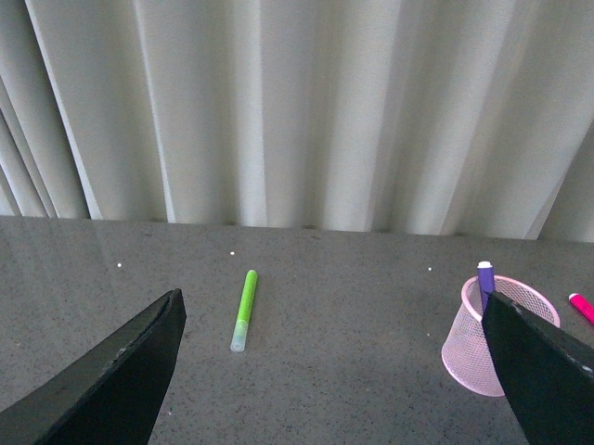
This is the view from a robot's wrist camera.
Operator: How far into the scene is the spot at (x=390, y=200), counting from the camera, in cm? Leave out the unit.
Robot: 67.4
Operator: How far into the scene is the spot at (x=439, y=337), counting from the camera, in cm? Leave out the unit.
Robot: 45.7
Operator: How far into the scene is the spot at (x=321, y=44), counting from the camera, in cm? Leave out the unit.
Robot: 50.8
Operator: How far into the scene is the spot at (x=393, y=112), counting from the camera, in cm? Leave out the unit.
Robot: 55.7
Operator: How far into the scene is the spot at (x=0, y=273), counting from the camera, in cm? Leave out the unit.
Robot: 52.2
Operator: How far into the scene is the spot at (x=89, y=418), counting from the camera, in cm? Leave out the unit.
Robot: 6.2
